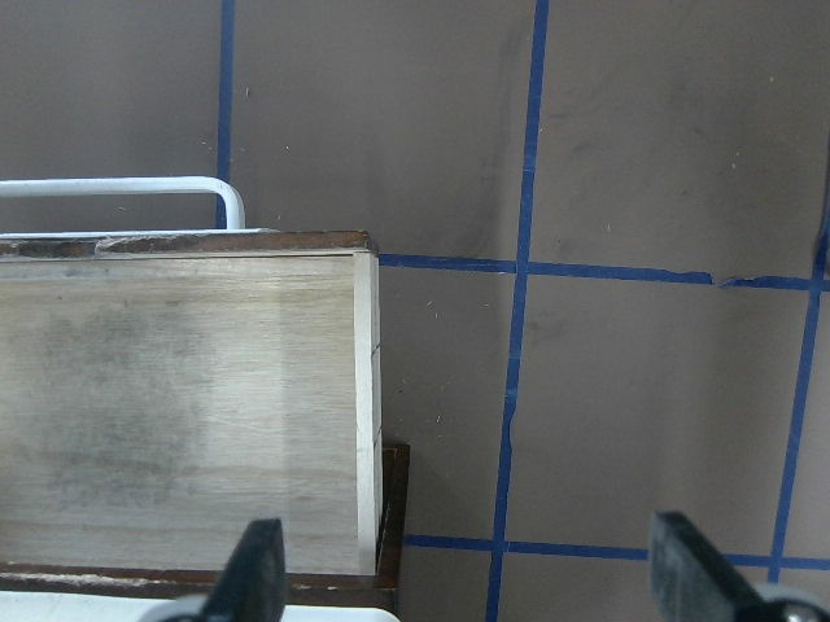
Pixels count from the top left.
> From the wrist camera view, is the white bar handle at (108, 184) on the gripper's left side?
yep
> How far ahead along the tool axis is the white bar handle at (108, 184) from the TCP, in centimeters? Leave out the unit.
18.2
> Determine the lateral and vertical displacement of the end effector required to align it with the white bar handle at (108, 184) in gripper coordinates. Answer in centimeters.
left: 18.5 / up: 11.0
